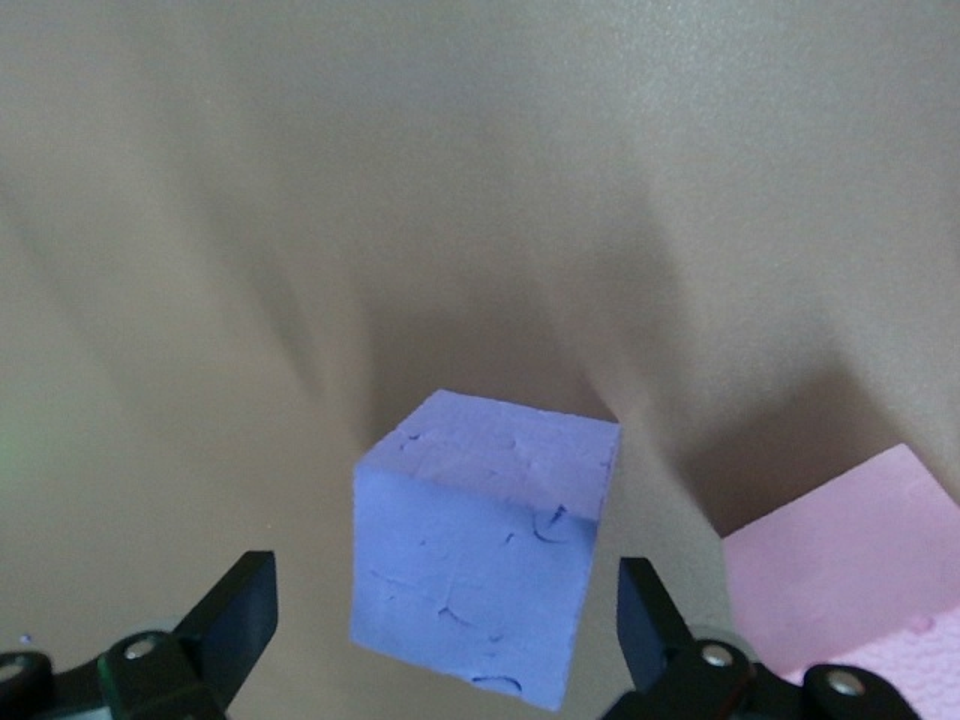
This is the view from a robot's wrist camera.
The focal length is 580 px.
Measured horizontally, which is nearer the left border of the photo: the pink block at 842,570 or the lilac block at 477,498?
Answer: the lilac block
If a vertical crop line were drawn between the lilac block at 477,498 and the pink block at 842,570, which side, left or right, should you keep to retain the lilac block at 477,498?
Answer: left
